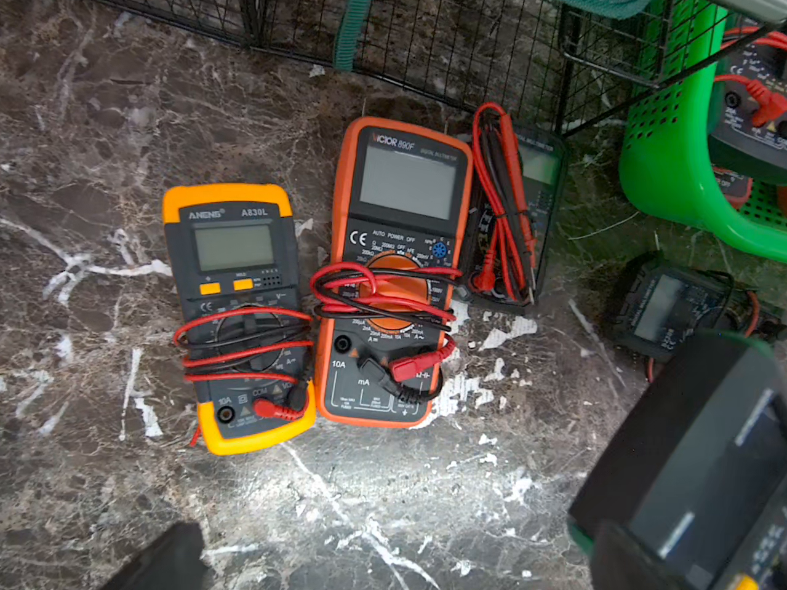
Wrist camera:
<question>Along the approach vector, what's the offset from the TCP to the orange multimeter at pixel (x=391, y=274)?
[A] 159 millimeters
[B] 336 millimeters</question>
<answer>A</answer>
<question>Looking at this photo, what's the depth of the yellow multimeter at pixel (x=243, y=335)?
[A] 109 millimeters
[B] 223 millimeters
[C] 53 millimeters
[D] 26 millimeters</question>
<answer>B</answer>
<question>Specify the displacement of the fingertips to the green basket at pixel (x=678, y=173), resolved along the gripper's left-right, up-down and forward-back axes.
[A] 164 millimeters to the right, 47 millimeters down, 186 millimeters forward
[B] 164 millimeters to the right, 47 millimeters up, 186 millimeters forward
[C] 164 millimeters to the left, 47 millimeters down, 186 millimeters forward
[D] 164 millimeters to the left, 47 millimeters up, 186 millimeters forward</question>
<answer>B</answer>
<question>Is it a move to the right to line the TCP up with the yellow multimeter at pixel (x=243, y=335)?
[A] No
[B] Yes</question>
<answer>A</answer>
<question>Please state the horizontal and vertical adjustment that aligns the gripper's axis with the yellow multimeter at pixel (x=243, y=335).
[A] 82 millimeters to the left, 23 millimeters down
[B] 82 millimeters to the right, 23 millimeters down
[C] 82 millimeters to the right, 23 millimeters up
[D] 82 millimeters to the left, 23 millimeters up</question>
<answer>A</answer>
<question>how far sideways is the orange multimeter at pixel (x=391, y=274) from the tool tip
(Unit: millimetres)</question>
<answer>3 millimeters to the left</answer>
